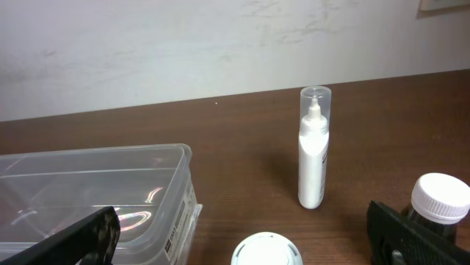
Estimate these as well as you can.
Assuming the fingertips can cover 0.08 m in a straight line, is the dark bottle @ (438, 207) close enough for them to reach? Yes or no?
No
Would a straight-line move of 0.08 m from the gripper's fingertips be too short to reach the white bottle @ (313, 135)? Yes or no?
Yes
